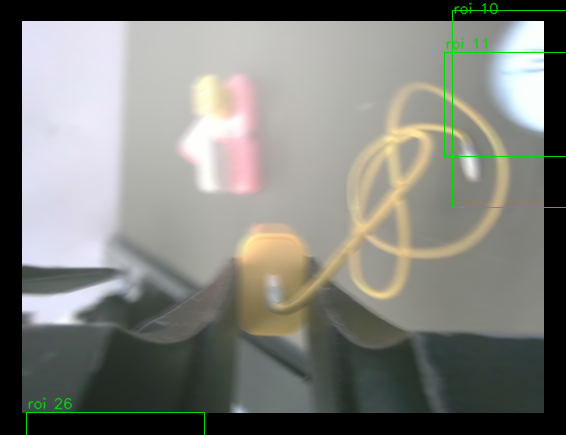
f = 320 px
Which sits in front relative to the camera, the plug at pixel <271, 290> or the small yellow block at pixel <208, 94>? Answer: the plug
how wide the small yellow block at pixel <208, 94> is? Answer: about 1.9 inches
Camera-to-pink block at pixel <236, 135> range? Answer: about 16.6 inches
